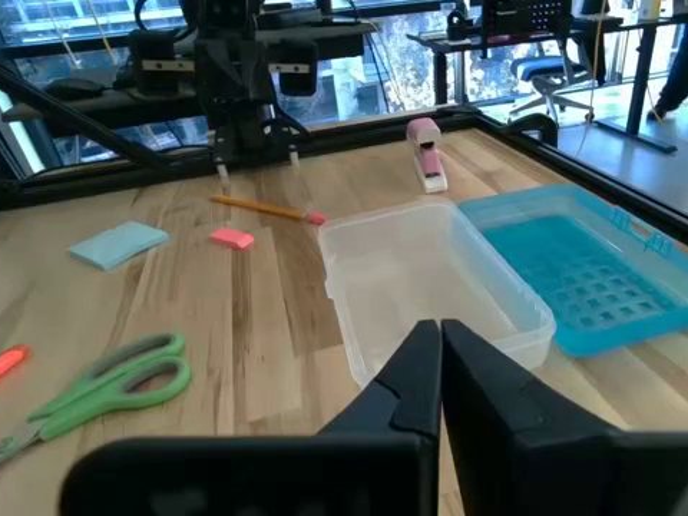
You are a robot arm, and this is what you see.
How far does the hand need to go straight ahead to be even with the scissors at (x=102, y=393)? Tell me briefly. About 162 millimetres along the axis.
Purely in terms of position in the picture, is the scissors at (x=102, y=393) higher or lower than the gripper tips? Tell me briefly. In the picture, the scissors at (x=102, y=393) appears lower than the gripper tips.
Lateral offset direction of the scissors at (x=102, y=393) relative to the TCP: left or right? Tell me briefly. Left, no doubt.
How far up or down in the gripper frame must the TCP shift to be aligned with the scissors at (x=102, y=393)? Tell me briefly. Approximately 135 millimetres down.
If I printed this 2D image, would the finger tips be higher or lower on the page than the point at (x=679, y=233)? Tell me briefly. In the 2D image, the finger tips appear lower than the point at (x=679, y=233).
